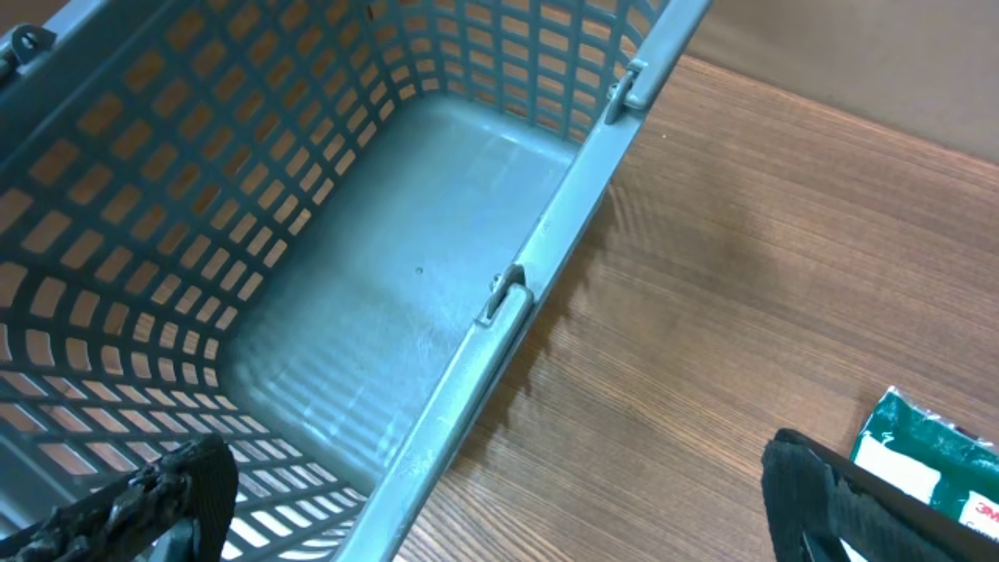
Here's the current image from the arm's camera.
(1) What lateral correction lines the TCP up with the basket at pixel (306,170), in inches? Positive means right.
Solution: -6.8
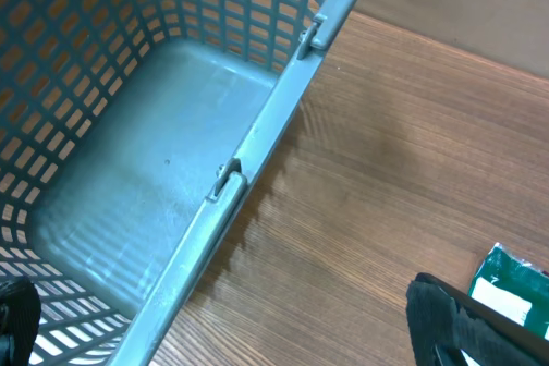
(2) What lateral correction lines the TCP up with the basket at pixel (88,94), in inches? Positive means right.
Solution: -6.8
